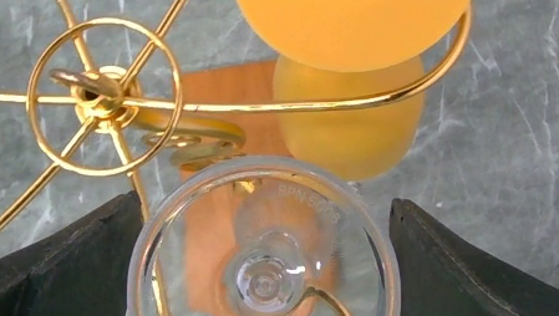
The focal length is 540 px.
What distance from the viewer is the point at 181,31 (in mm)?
535

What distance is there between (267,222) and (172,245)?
2.8cm

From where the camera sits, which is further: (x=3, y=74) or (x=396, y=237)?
(x=3, y=74)

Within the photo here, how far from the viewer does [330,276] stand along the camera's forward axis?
0.157 m

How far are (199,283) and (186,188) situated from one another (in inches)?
1.11

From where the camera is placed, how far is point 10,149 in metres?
0.532

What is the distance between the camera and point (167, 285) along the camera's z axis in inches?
6.09

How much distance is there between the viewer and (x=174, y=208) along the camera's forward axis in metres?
0.153

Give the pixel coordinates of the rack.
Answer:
(101, 87)

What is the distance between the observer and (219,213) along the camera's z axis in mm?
158

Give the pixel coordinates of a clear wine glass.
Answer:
(264, 292)

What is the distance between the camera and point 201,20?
534mm

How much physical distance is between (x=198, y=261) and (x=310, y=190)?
0.038 meters

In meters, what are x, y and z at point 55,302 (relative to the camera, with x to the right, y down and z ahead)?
(-0.039, 0.025, 0.094)

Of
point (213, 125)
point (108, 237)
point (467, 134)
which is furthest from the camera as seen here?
point (467, 134)

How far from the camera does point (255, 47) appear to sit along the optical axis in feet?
1.722

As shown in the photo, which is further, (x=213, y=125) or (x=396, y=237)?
(x=213, y=125)

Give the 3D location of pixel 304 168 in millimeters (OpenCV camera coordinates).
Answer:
(7, 3, 153)

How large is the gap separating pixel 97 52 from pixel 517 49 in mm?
408
